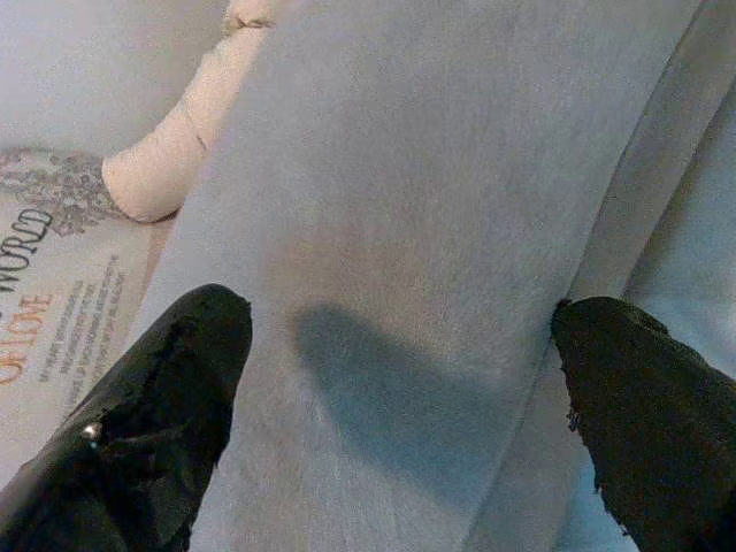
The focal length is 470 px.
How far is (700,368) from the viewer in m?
0.07

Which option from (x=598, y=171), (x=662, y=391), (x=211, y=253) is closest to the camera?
(x=662, y=391)

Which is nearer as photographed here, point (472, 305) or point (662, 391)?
point (662, 391)

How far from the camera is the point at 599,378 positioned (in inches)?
3.33

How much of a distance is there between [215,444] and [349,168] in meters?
0.08

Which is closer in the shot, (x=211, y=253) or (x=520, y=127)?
(x=520, y=127)

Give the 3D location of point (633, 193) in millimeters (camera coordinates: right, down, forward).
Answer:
(59, -17, 102)

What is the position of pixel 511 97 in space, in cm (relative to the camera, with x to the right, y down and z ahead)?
(3.3, -4.0, 10.7)

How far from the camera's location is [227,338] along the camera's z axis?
8.9 cm

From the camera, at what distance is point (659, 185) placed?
0.10m

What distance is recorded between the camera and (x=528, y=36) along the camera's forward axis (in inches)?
4.16

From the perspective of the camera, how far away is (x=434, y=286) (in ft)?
0.35

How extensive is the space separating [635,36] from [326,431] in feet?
0.38

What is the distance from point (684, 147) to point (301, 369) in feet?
0.36

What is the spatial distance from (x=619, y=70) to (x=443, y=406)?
0.275 ft

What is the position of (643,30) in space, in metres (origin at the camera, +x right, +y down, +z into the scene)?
(0.060, -0.052, 0.100)

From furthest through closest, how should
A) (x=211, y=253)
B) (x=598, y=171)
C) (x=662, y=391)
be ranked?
(x=211, y=253) > (x=598, y=171) > (x=662, y=391)

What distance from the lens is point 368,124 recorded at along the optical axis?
123 mm

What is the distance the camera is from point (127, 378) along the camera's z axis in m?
0.06

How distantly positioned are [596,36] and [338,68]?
0.07 m

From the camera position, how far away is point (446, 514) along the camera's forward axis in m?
0.10

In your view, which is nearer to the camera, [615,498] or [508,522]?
[615,498]

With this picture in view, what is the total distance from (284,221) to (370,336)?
0.04m
